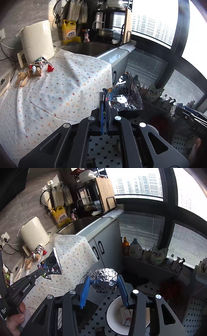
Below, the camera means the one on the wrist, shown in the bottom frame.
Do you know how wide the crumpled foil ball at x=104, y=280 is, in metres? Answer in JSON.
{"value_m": 0.039}
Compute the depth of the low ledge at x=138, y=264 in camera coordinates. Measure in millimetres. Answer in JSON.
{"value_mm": 932}
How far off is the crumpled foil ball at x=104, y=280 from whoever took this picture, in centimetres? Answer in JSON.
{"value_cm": 10.6}
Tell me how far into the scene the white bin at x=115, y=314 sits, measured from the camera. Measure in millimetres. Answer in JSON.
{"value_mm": 443}
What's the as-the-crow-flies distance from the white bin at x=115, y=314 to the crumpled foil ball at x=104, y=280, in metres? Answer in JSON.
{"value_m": 0.505}
